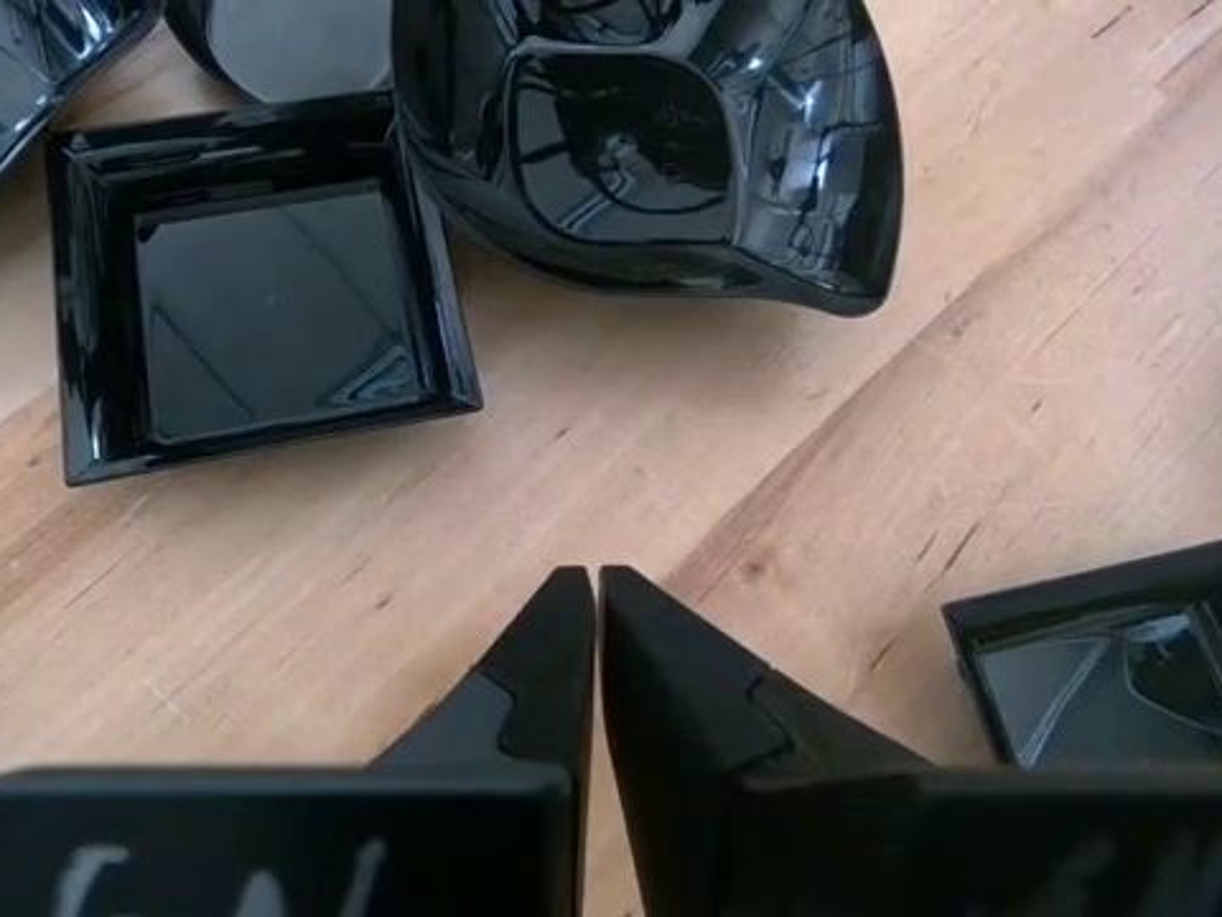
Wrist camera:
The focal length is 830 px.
Query: Give your best guess for how wide the small square plate located at <266, 329> is.
Result: 6.3 cm
Query: Give me the range from the camera to the small square plate located at <266, 329>.
Result: 14.3 cm
